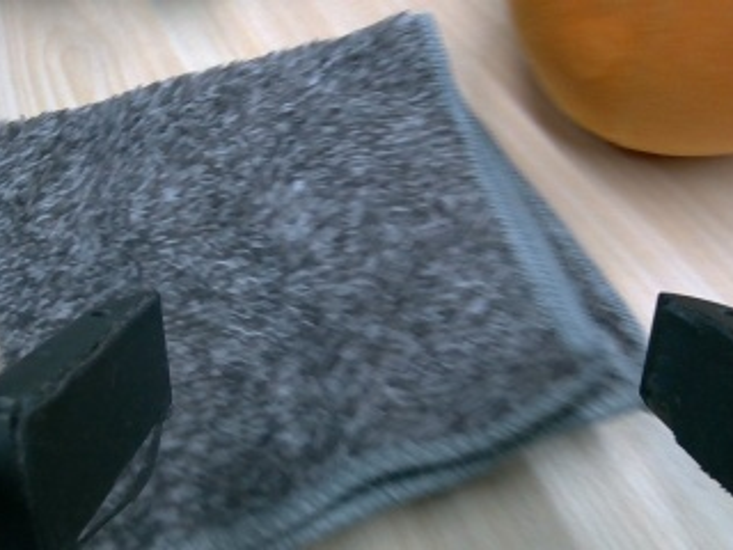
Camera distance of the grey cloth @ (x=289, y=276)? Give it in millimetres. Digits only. 146
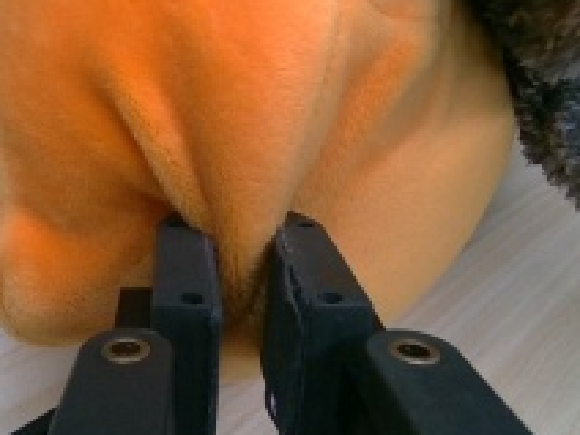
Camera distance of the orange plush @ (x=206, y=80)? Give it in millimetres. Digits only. 104
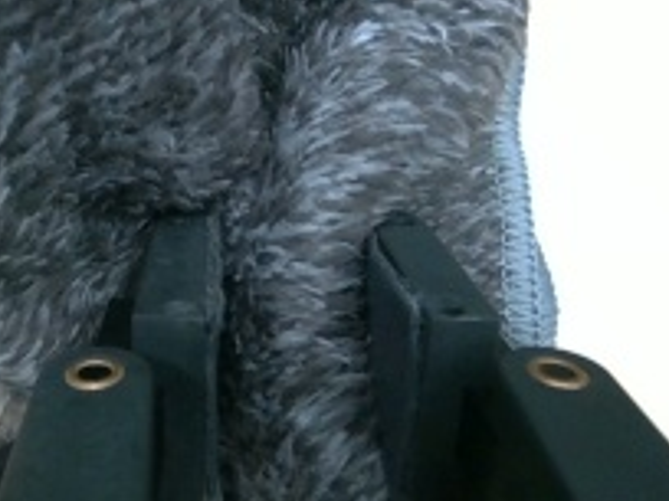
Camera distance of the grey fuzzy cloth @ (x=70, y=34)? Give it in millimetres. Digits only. 76
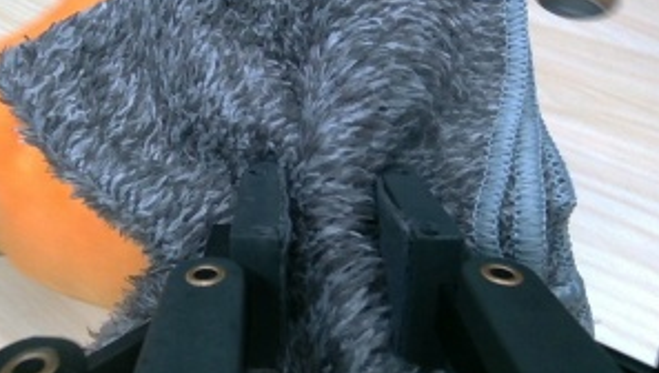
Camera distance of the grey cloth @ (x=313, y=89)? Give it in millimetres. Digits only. 94
